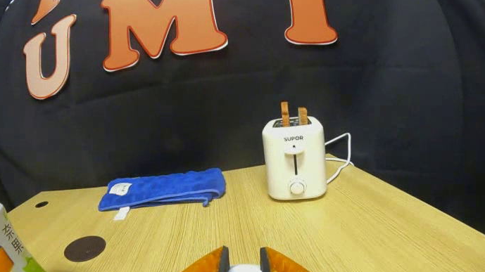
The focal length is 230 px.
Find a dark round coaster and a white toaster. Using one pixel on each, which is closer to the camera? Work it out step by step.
Dark round coaster: pixel (87, 245), depth ≈ 32.7 cm
White toaster: pixel (293, 142), depth ≈ 40.5 cm
Comparison: 32.7 < 40.5
Closer: dark round coaster
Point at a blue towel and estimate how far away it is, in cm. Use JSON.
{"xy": [197, 185], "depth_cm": 53.7}
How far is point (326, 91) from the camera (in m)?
0.621
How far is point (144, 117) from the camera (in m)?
0.619
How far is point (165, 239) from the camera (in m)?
0.353
